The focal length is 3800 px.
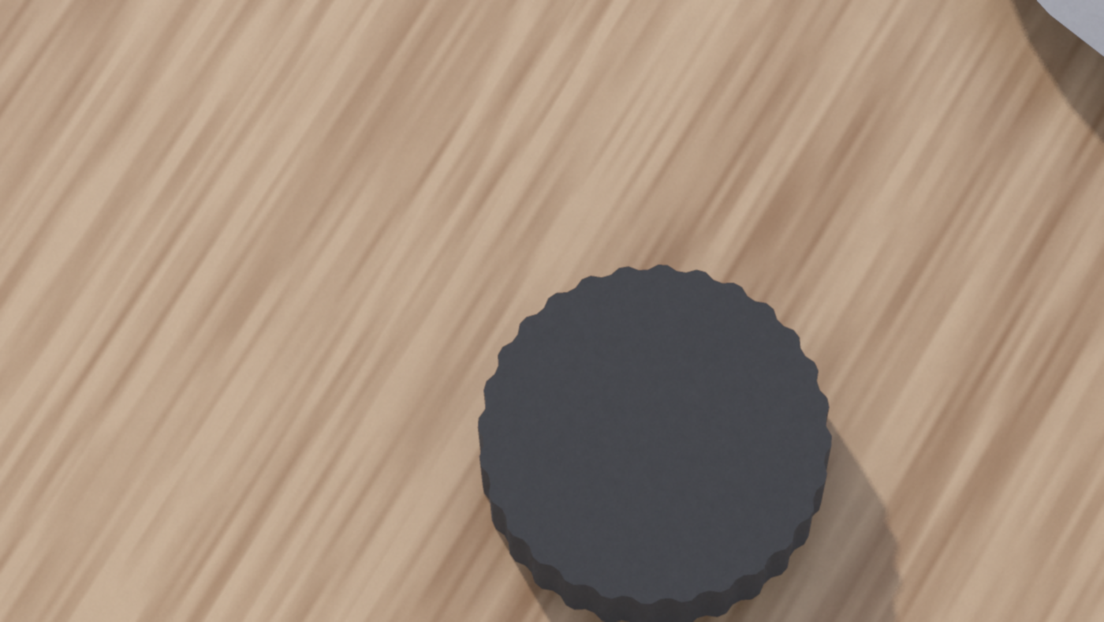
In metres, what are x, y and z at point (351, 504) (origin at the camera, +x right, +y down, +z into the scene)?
(-0.033, 0.032, 0.628)

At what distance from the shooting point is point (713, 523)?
0.61 metres

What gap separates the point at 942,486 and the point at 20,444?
0.502ft

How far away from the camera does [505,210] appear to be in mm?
645

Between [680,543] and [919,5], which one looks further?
[919,5]

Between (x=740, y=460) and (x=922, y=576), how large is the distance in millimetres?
37

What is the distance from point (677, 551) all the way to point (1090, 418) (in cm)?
7.6

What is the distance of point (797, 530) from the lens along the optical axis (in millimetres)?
613

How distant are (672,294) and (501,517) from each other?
0.151ft

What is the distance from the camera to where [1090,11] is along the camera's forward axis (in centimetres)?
63.7

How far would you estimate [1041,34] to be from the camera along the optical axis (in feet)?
2.14

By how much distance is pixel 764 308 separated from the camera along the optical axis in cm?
62.1

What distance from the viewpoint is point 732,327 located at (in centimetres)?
62.0

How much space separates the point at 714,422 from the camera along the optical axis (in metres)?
0.61

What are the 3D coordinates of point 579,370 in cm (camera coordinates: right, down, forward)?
(0.4, 1.0, 61.8)

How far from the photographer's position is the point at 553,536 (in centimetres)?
60.9

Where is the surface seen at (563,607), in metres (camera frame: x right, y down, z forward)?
(0.002, 0.048, 0.622)

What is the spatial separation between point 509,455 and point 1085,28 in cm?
12.1

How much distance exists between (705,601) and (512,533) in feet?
0.11
